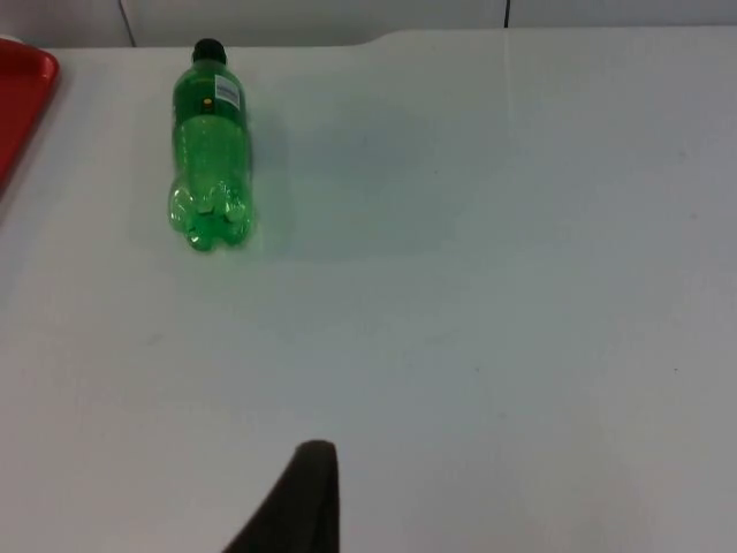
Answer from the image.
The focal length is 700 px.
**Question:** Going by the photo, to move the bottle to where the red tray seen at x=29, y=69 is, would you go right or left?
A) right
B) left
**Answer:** B

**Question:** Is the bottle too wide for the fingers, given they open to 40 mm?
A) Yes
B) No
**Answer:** A

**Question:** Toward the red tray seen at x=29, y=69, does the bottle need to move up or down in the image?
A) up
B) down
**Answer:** A

